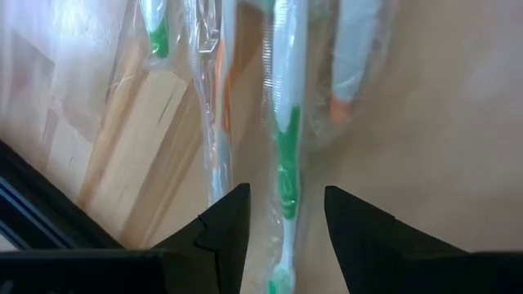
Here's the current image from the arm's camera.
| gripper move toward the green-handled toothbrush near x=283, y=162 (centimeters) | left 0, up 1 and forward 1 |
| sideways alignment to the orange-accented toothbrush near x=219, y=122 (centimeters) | left 3 |
